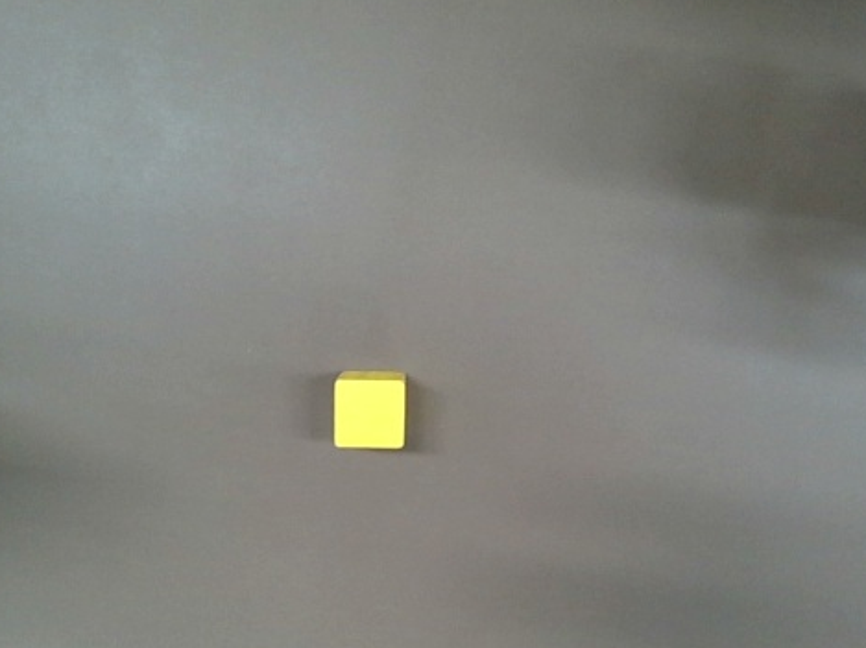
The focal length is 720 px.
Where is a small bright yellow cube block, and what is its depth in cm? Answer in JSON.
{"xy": [368, 396], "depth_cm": 50.5}
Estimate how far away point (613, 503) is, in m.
0.568
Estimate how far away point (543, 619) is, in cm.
58.6
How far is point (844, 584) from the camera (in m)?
0.575
